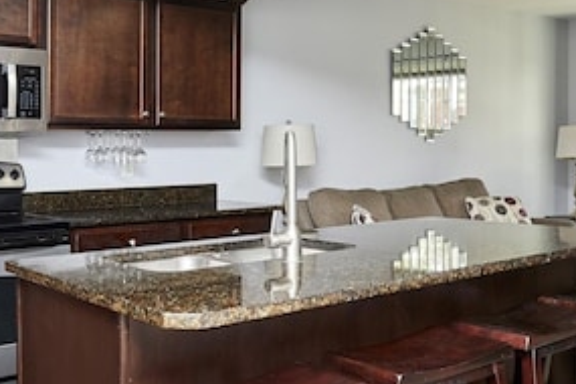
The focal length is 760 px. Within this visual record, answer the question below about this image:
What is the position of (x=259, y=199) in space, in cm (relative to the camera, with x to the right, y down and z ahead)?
(-19, 5, 498)

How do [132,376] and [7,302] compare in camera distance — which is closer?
[132,376]

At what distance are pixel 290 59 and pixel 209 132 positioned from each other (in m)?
0.86

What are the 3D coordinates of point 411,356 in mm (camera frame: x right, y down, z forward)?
(306, 413, 1951)

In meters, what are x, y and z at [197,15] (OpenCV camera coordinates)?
(-0.51, -0.98, 4.17)

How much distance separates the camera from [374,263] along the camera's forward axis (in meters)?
2.16

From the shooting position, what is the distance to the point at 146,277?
189 centimetres

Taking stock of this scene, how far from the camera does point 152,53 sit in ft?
13.1

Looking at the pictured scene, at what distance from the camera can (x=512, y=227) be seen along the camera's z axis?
10.4ft

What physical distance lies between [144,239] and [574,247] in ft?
6.68

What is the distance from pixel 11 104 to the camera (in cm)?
348

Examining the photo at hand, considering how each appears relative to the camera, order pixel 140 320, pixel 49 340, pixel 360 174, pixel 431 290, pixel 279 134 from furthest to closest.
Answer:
pixel 360 174, pixel 279 134, pixel 431 290, pixel 49 340, pixel 140 320

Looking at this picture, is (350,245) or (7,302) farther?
(7,302)

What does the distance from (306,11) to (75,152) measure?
199 centimetres

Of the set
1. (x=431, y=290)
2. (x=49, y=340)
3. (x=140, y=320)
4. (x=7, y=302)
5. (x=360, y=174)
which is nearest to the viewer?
(x=140, y=320)

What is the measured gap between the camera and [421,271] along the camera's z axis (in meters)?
2.03

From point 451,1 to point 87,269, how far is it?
5.09 metres

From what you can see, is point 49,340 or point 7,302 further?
point 7,302

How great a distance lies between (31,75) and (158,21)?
79 cm

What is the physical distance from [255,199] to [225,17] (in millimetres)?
1242

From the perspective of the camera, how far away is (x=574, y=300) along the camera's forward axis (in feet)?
8.39

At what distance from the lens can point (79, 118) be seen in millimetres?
3738

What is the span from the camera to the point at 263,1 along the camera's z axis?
4.96 m
